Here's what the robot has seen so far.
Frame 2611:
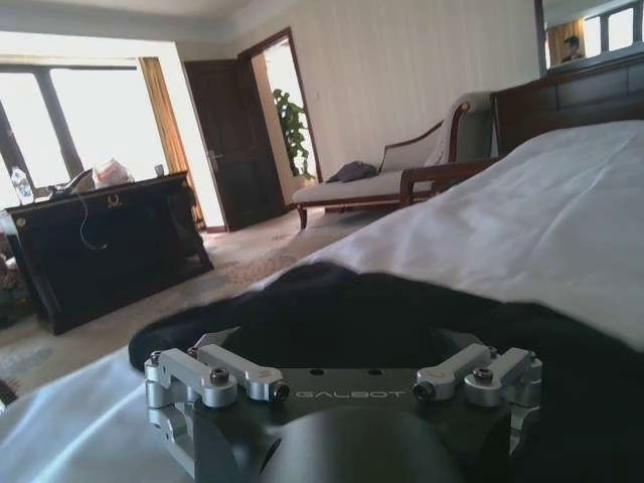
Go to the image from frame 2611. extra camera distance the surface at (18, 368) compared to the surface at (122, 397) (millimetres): 1820
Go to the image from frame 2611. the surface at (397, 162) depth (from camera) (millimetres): 3737
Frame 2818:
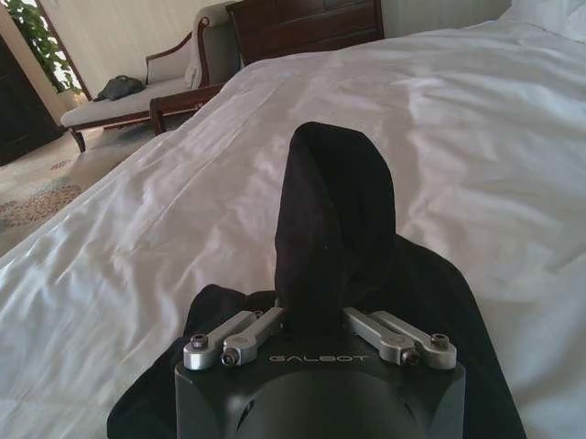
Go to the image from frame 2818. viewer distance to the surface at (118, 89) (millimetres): 3371
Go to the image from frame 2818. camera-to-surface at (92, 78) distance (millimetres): 3920
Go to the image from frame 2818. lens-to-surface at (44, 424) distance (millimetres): 321
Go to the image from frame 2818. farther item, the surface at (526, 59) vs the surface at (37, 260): surface at (526, 59)
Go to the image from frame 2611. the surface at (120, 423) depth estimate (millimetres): 238
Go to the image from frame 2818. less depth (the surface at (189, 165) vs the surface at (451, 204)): surface at (451, 204)
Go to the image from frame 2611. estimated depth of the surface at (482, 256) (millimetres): 372
